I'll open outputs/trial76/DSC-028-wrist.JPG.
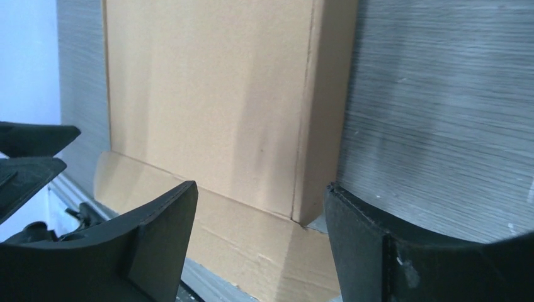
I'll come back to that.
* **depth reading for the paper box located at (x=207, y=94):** 8 inches
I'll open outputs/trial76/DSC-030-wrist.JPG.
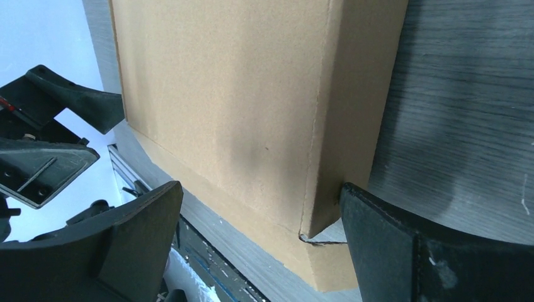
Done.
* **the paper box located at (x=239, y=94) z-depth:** 6 inches
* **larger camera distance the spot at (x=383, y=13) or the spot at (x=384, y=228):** the spot at (x=383, y=13)
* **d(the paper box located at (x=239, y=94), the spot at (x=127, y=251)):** 4 inches
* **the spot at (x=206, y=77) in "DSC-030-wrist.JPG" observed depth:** 7 inches
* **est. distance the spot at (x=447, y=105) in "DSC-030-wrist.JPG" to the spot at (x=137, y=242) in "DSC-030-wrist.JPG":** 6 inches
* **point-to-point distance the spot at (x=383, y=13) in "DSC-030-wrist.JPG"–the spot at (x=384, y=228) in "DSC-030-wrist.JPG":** 4 inches
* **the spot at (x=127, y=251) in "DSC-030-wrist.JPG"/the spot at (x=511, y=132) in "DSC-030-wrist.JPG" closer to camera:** the spot at (x=127, y=251) in "DSC-030-wrist.JPG"
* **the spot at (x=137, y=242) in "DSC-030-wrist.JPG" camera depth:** 4 inches
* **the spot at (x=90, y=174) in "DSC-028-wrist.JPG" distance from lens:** 21 inches
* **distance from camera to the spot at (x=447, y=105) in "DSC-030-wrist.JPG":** 5 inches
